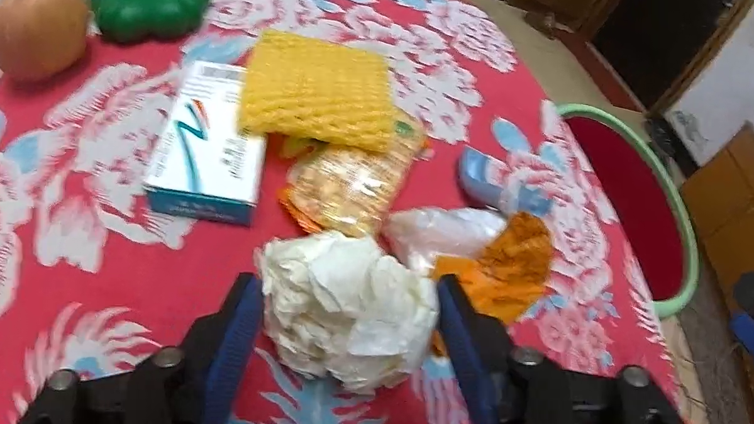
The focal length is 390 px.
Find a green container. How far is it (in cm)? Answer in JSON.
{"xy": [153, 2], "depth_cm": 21.4}
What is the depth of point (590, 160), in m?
0.413
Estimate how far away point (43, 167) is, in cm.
15.0
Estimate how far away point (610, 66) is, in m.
2.243
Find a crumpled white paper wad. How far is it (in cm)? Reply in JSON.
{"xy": [348, 311], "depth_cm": 10.7}
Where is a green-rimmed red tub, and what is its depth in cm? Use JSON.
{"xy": [671, 207], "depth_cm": 34.3}
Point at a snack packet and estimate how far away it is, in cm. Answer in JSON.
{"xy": [351, 185], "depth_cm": 17.7}
